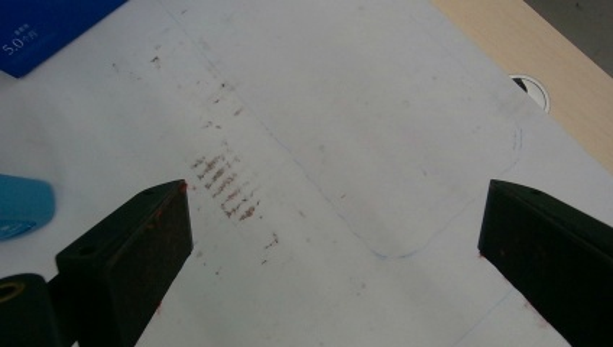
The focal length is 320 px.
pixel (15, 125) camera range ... 0.346 metres
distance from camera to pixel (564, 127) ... 0.329 metres
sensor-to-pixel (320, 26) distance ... 0.342 metres
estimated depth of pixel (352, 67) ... 0.332 metres
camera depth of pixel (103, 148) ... 0.334 metres
